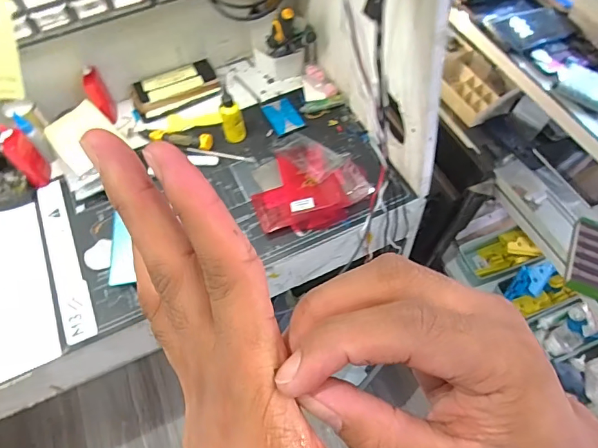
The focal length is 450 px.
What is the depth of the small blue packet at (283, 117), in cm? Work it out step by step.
Opposite edges: (274, 101), (292, 131)
Physical span ≈ 6.7 cm
Apparent span = √((292 − 274)² + (131 − 101)²) = 35 px
Distance from the camera = focal length × physical span ÷ apparent span = 450 × 6.7 ÷ 35 = 86.1 cm
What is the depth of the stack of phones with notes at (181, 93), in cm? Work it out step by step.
Opposite edges: (133, 104), (217, 76)
Physical span ≈ 17.0 cm
Apparent span = √((217 − 133)² + (104 − 76)²) = 89 px
Distance from the camera = focal length × physical span ÷ apparent span = 450 × 17.0 ÷ 89 = 86.0 cm
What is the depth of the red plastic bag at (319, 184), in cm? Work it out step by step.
Opposite edges: (252, 194), (371, 193)
Physical span ≈ 20.2 cm
Apparent span = √((371 − 252)² + (194 − 193)²) = 119 px
Distance from the camera = focal length × physical span ÷ apparent span = 450 × 20.2 ÷ 119 = 76.4 cm
